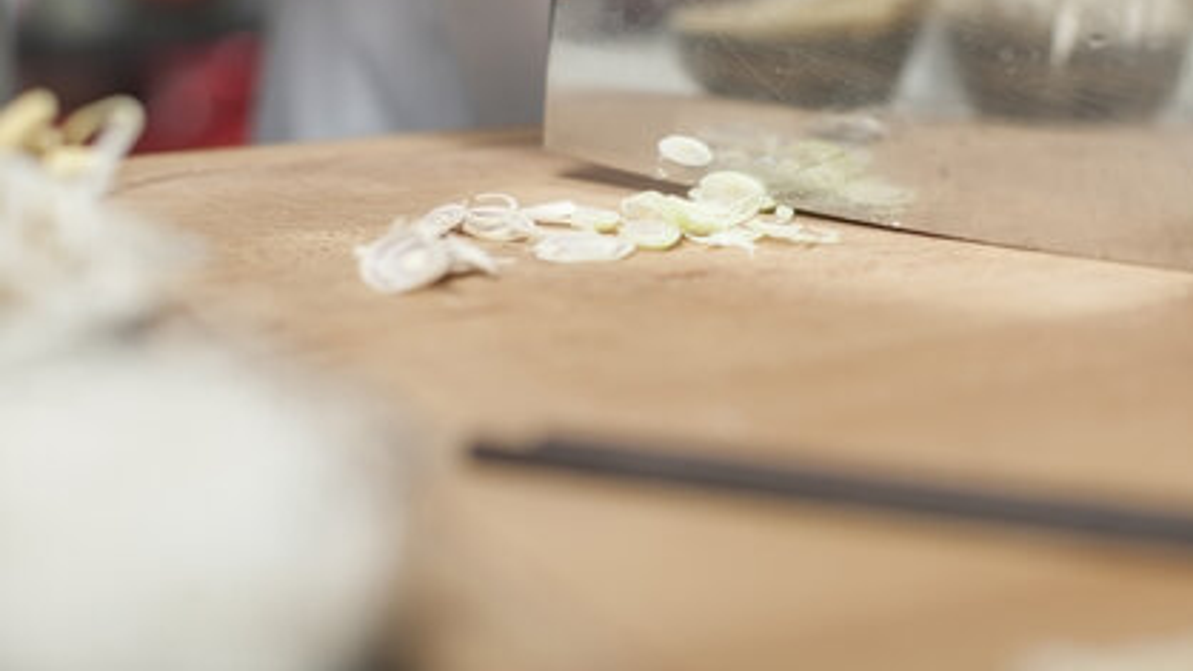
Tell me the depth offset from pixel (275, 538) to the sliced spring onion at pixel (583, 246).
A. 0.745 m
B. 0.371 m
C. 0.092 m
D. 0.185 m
D. 0.185 m
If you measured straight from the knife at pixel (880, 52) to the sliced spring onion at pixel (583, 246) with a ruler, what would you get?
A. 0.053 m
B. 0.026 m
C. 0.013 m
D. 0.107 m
D. 0.107 m
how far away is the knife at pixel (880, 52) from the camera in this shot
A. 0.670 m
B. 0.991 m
A. 0.670 m
